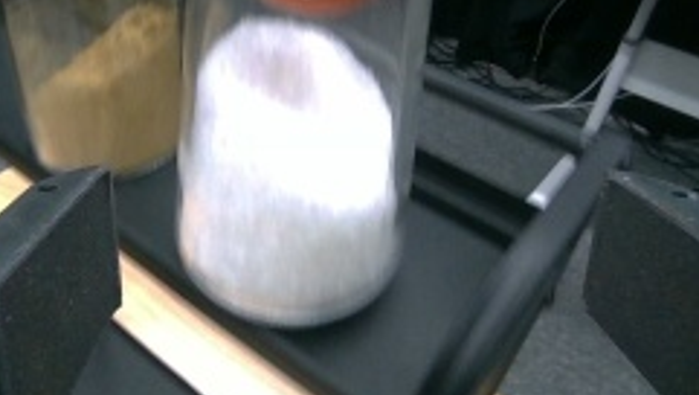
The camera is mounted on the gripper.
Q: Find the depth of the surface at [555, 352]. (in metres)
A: 1.312 m
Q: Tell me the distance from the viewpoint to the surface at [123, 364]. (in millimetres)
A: 473 mm
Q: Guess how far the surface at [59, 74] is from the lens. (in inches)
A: 9.2 in
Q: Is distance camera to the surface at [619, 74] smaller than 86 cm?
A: No
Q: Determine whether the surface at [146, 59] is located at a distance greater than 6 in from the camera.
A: Yes
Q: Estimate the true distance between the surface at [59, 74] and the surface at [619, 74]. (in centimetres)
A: 163.4 cm
